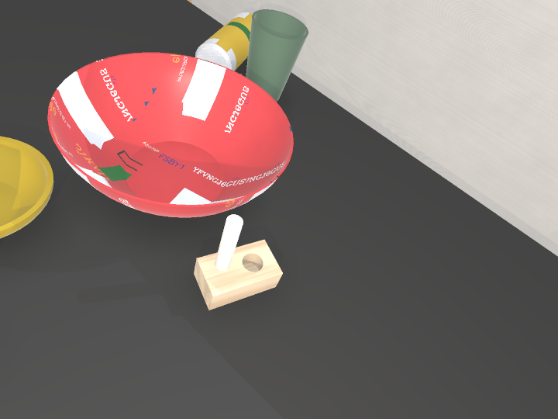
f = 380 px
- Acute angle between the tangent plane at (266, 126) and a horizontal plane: 59 degrees
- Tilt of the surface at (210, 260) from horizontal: 1 degree
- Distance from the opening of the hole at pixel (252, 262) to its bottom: 15 mm
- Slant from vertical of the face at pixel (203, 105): 38 degrees
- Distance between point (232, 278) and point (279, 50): 291 mm
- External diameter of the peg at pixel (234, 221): 13 mm
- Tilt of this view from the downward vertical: 43 degrees
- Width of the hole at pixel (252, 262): 19 mm
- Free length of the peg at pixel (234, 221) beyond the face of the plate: 59 mm
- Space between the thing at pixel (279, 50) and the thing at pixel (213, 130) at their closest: 69 mm
